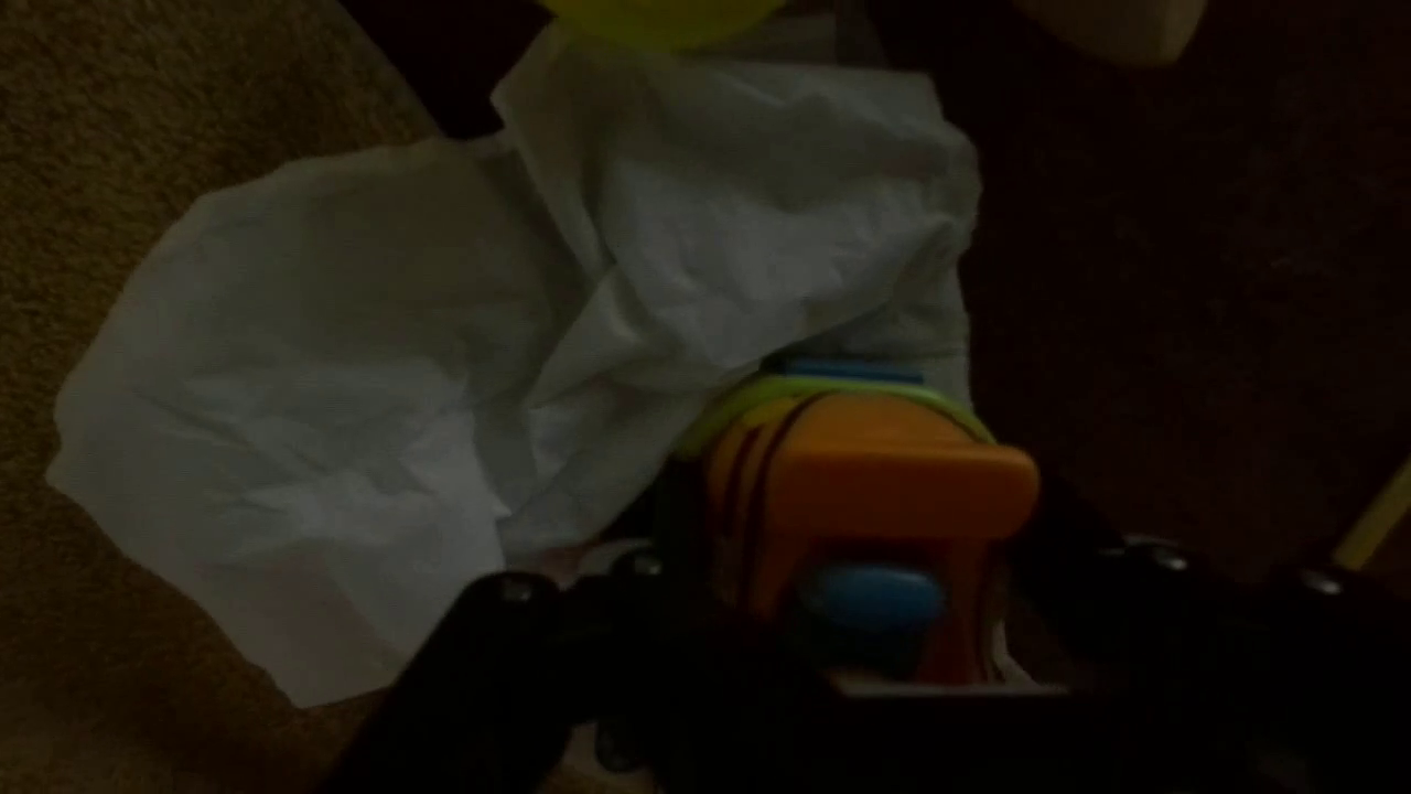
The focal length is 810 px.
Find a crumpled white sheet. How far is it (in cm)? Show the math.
Pixel: (364, 363)
Endpoints: (106, 534), (945, 119)
Span in pixels = sqrt((945 - 106)^2 + (534 - 119)^2) = 936 px
Physical span ≈ 16.4 cm
Distance from the camera = focal length * physical span / span in pixels = 810 * 16.4 / 936 = 14.2 cm
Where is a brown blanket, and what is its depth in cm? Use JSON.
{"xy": [133, 131], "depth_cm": 15.0}
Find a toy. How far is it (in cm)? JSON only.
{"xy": [893, 491], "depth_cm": 13.3}
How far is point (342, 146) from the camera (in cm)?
15.6
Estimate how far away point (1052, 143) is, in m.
0.173
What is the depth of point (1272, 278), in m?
0.188
